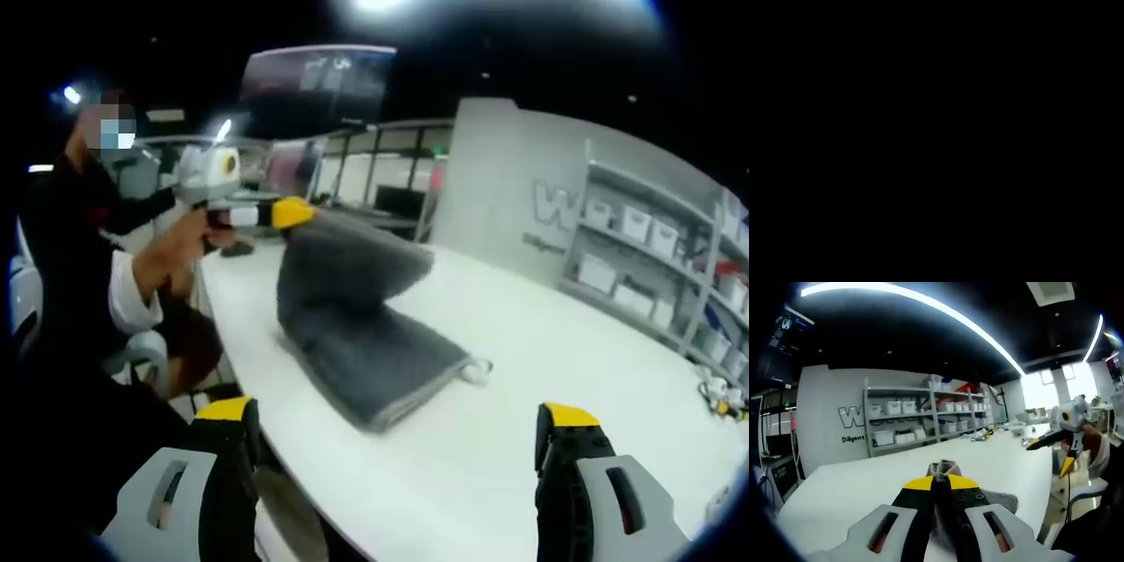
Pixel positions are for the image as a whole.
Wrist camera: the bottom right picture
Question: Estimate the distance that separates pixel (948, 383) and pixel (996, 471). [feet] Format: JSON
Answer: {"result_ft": 13.7}

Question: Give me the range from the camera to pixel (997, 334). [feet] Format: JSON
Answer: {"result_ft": 7.5}

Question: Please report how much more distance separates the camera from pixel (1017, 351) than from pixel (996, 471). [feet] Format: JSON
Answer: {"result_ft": 8.3}

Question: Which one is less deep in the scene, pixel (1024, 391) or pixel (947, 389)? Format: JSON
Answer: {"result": "pixel (947, 389)"}

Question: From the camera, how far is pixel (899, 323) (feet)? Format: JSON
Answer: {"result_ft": 5.3}

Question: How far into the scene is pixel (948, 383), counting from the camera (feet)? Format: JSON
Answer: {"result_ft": 14.1}

